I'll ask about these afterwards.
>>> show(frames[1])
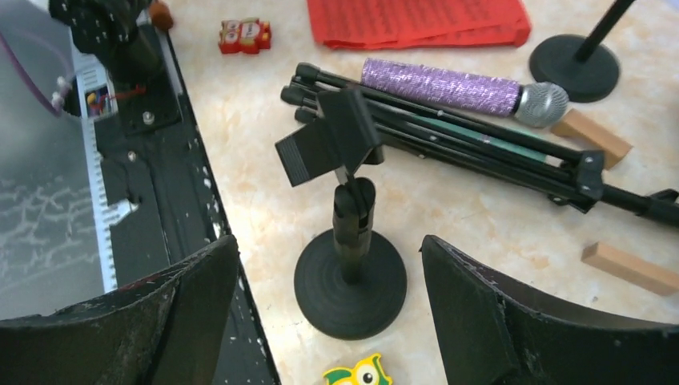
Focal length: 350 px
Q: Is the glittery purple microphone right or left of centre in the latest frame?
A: right
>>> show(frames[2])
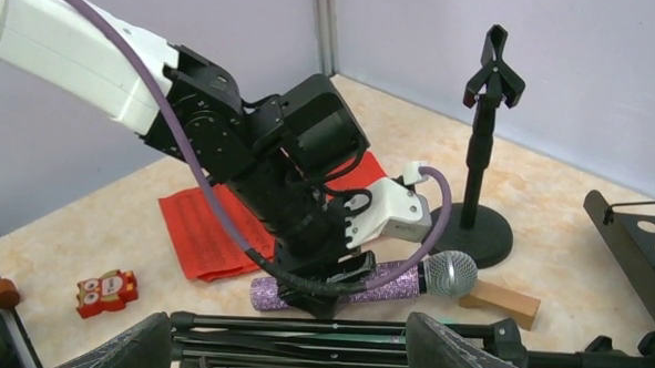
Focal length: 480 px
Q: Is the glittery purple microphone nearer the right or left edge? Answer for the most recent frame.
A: right
